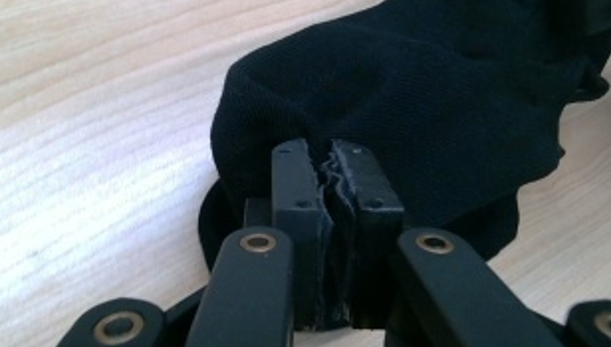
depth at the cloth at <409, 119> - 11.5 cm
